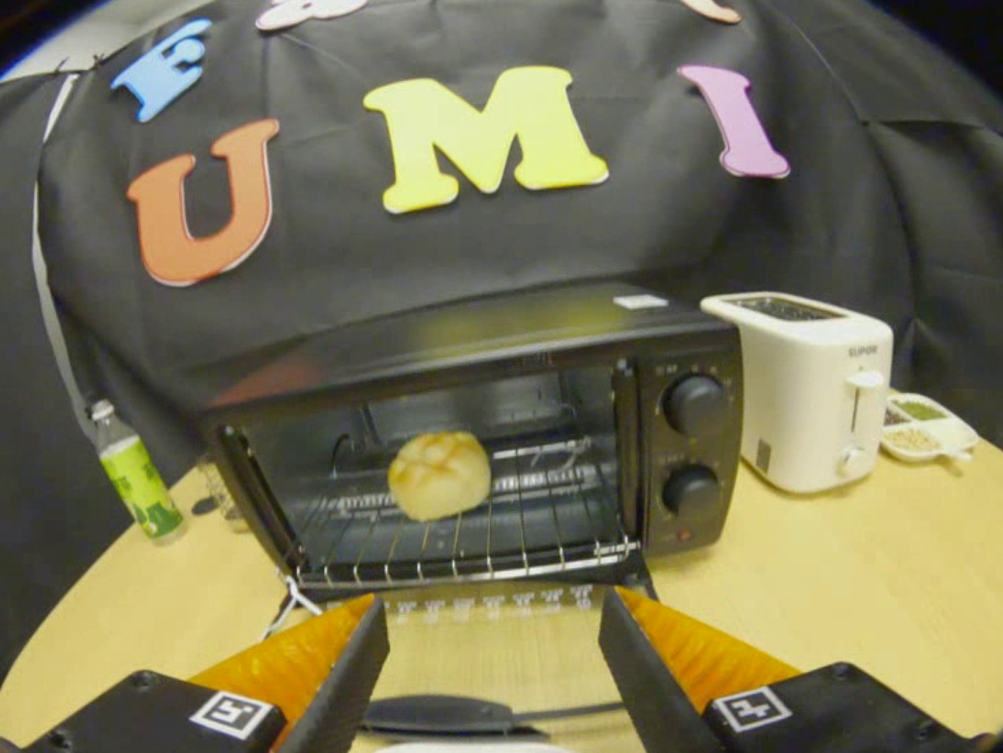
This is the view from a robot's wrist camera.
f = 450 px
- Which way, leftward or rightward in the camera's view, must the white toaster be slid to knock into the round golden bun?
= leftward
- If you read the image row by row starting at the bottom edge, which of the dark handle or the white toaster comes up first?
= the dark handle
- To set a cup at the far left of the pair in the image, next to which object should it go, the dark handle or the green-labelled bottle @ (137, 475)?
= the green-labelled bottle
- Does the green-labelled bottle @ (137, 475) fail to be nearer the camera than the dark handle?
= yes
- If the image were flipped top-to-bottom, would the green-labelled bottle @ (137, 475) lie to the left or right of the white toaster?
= left
